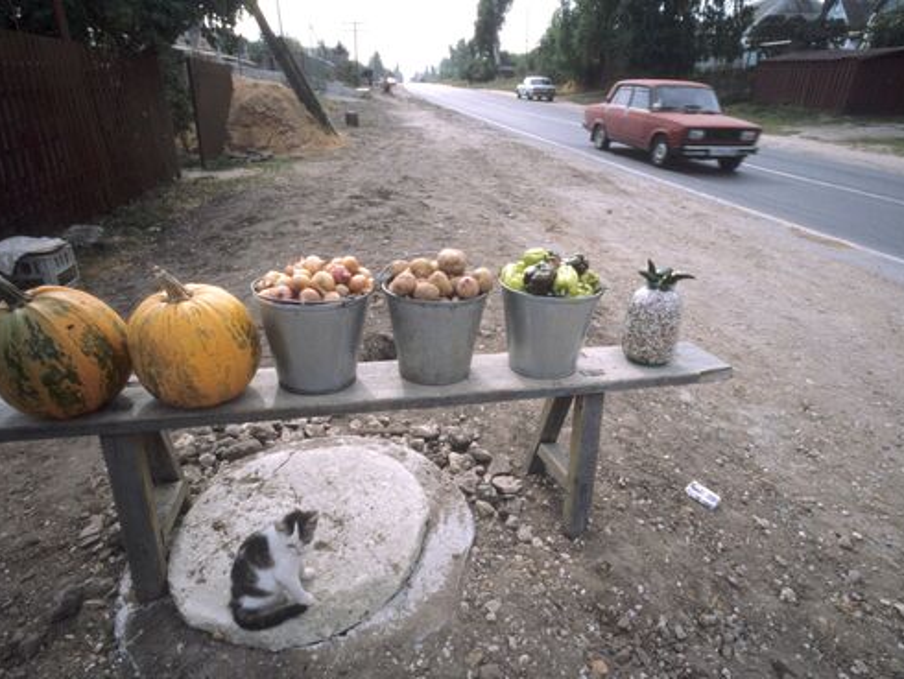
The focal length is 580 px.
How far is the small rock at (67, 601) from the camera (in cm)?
225.9
